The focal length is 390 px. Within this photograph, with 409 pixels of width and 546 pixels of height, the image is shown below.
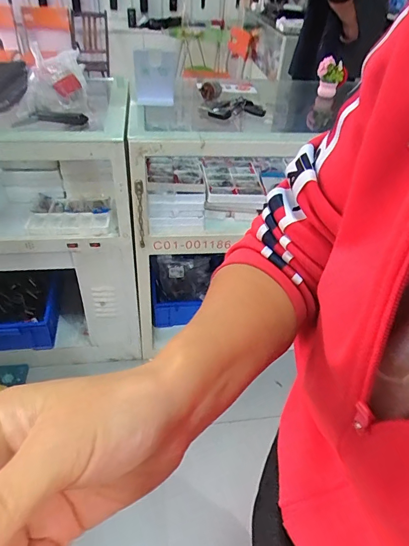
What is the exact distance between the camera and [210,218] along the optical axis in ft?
3.80

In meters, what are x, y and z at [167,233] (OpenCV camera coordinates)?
(-0.108, -0.115, 1.120)

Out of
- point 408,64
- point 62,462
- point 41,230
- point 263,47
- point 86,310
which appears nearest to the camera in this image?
point 62,462

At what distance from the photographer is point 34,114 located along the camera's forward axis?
918mm

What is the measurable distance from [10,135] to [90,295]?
52.9 centimetres

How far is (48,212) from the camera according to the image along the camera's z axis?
1.12m

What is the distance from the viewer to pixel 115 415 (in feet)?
0.50

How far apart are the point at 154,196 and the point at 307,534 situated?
0.88 metres

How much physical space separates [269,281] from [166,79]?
1.00 m

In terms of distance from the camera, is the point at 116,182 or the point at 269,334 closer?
the point at 269,334

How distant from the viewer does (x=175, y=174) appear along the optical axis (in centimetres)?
111.8

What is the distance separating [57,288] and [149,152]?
629 mm

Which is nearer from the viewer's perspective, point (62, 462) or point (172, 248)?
point (62, 462)

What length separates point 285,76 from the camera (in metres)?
2.18

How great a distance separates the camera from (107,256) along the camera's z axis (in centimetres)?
114.9

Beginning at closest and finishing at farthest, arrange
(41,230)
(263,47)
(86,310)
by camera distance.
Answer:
(41,230) → (86,310) → (263,47)

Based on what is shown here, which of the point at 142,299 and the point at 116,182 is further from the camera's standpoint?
the point at 142,299

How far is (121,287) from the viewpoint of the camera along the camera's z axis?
4.092 ft

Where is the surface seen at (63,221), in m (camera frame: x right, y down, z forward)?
(-0.399, -0.144, 1.100)

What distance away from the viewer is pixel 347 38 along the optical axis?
5.297ft

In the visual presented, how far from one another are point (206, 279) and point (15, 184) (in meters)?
0.79

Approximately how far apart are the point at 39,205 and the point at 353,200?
41.29 inches

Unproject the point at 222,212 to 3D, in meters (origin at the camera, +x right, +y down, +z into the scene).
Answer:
(0.055, -0.179, 1.163)
